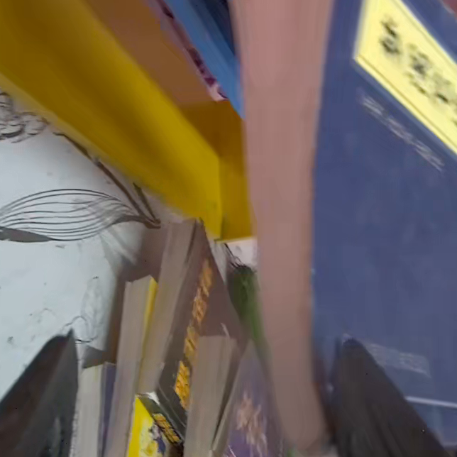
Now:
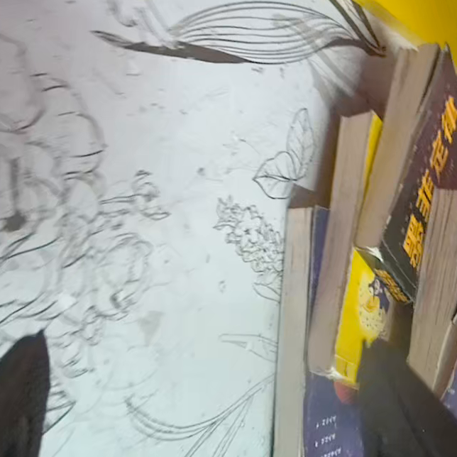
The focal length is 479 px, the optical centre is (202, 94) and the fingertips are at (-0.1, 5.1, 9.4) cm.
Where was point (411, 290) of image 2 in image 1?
[182, 430]
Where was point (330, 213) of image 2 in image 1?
[117, 368]
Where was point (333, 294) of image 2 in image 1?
[119, 442]
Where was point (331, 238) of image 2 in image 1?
[117, 390]
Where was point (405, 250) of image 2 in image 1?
[176, 393]
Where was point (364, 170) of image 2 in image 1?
[144, 326]
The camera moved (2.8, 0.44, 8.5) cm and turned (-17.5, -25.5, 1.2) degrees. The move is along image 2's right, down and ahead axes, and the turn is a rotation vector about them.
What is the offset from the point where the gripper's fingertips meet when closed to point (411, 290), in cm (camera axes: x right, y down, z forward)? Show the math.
Match in image 1: (182, 430)
Lens distortion: small, but non-square pixels can throw off triangulation
Depth ≈ 29.1 cm
Right of the camera ≈ 12.8 cm
Down from the camera ≈ 11.2 cm
Offset = (right, down, depth) - fingertips = (12.8, 11.2, 29.1) - (-0.1, 5.1, 9.4) = (12.9, 6.1, 19.7) cm
Between the fingers? no
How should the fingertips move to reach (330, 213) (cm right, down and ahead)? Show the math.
Match in image 1: (117, 368)
Lens distortion: small, but non-square pixels can throw off triangulation
Depth ≈ 28.3 cm
Right of the camera ≈ 7.6 cm
Down from the camera ≈ 6.6 cm
Offset = (right, down, depth) - fingertips = (7.6, 6.6, 28.3) - (-0.1, 5.1, 9.4) = (7.7, 1.5, 18.9) cm
Between the fingers? no
